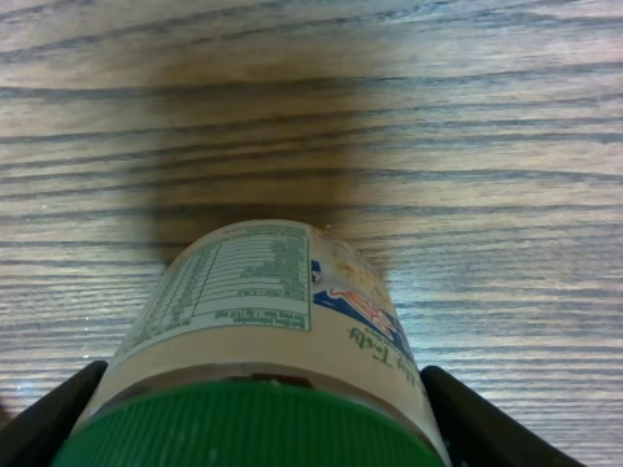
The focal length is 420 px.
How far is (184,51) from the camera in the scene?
3.73 inches

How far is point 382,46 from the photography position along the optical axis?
0.316 feet

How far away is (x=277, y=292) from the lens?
78mm

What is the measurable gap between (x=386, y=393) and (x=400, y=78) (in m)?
0.070

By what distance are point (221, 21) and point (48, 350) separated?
0.367 ft

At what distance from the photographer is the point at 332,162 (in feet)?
0.350

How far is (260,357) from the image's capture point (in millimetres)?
63

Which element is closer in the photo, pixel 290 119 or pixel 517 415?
pixel 290 119

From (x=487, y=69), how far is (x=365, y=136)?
31 millimetres

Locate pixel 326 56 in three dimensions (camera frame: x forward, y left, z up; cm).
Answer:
(9.7, -0.3, 4.1)

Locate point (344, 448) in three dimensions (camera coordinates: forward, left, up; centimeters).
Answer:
(5.4, -0.4, -2.8)

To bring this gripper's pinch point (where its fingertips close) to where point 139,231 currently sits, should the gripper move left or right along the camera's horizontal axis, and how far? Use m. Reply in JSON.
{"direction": "left", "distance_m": 0.039}

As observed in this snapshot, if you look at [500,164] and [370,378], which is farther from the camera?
[500,164]

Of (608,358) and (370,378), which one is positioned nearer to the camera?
(370,378)

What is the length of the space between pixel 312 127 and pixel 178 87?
34 millimetres

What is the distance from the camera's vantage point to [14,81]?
0.096 m

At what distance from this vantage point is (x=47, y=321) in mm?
123

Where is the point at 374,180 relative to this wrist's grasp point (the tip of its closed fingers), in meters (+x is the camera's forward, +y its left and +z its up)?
(0.014, -0.024, 0.048)

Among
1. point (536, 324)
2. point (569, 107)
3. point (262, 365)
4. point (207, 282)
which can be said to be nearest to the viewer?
point (262, 365)

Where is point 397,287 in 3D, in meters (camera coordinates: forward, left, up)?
(0.121, -0.024, -0.015)

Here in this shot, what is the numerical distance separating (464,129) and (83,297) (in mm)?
115

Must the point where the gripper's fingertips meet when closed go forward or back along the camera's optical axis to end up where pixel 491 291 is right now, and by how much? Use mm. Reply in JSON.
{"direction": "forward", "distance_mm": 28}

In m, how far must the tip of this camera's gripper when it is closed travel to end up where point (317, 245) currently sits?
0.033

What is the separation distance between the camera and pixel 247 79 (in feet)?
0.322

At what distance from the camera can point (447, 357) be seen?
0.432 ft

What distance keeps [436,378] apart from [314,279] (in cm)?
3.3

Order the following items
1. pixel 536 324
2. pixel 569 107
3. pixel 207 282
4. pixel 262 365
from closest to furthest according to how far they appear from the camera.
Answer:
pixel 262 365 < pixel 207 282 < pixel 569 107 < pixel 536 324
